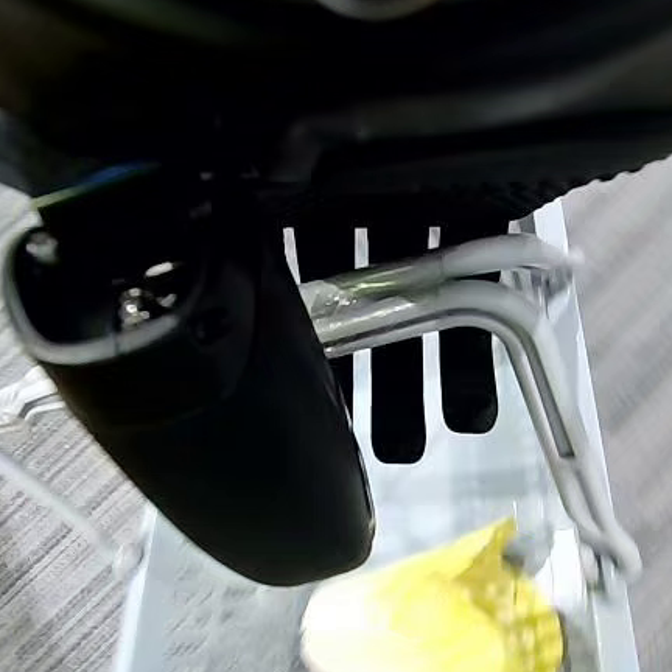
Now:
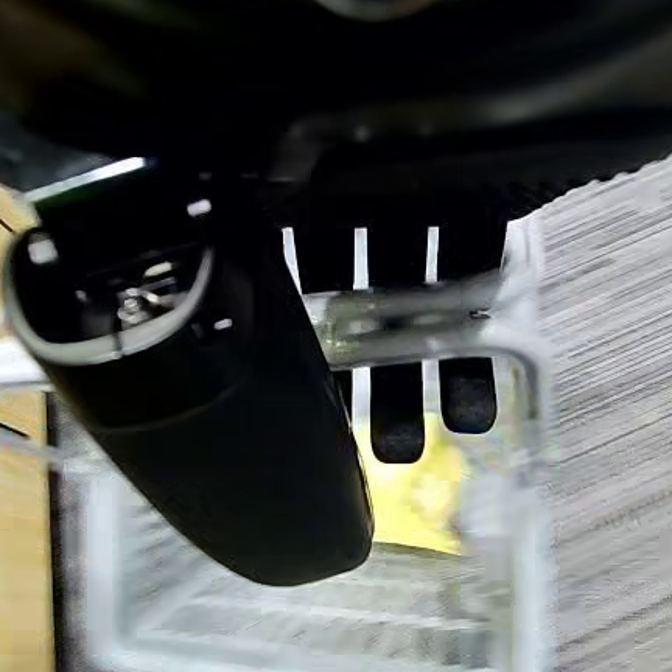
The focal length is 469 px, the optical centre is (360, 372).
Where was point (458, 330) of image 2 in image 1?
moved
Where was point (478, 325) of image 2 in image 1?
moved
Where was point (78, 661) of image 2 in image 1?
out of view
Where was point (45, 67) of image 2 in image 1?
on the gripper
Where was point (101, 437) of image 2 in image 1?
on the gripper
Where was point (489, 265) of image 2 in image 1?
on the gripper
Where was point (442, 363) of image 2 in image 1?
on the gripper
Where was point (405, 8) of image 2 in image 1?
on the gripper
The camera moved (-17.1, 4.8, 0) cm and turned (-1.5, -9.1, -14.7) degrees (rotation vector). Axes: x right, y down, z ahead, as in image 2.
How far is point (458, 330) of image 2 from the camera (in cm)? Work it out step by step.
In image 1: it moved, so can't triangulate
Estimated depth ≈ 9.5 cm
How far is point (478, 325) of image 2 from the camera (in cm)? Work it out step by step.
In image 1: it moved, so can't triangulate
Estimated depth ≈ 9.5 cm
